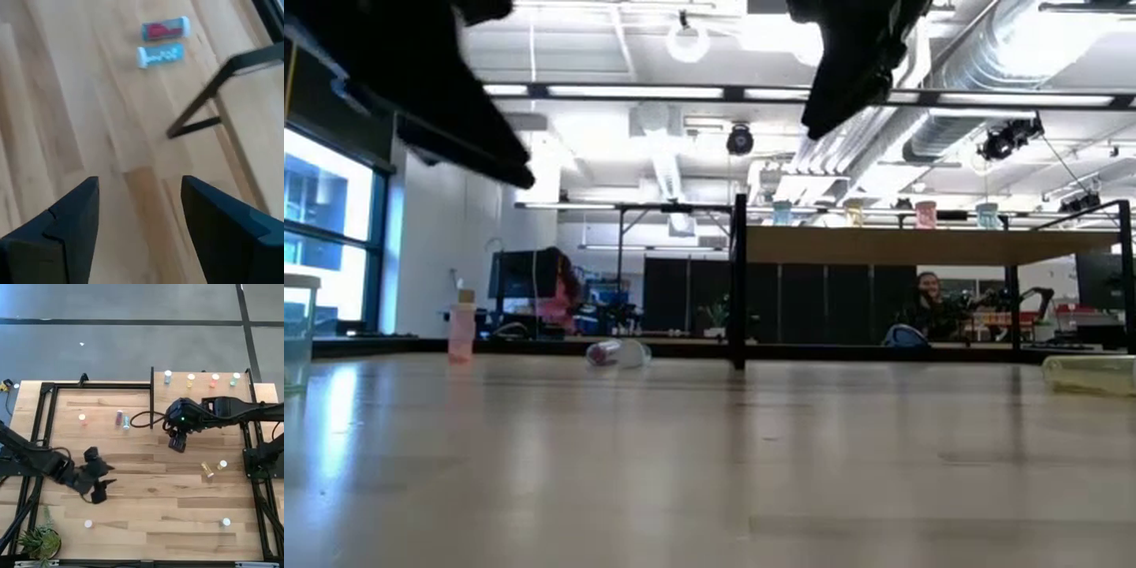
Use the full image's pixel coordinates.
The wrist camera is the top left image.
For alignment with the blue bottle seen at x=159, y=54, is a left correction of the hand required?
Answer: no
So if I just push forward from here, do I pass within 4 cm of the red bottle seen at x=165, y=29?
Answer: no
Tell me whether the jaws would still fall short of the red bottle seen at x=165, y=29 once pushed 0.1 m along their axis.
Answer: yes
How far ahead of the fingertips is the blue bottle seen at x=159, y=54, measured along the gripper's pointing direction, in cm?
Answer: 27.6 cm
